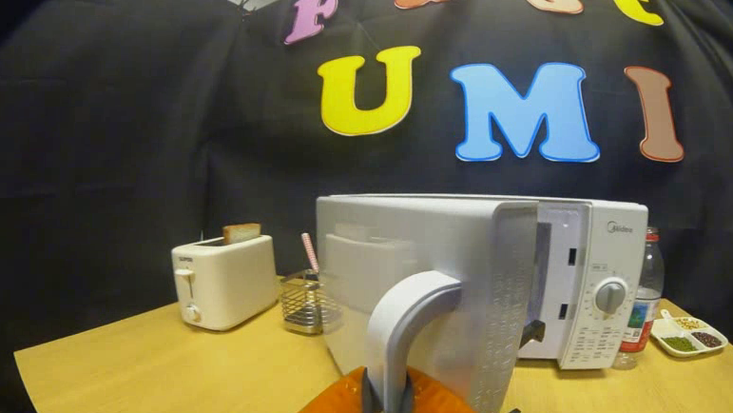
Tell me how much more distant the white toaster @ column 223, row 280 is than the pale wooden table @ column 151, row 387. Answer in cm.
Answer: By about 19.9 cm.
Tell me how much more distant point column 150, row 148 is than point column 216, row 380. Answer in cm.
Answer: By about 47.5 cm.
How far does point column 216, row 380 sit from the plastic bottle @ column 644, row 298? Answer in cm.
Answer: I get 55.2 cm.
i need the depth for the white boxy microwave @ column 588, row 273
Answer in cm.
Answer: The depth is 26.6 cm.
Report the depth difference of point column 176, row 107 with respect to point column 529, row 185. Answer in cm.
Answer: It's 23.9 cm farther away.
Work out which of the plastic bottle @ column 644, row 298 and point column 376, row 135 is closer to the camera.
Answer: The plastic bottle @ column 644, row 298 sits closer.
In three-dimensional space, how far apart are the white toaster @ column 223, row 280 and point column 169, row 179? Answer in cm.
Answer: Around 58.5 cm, point to point.
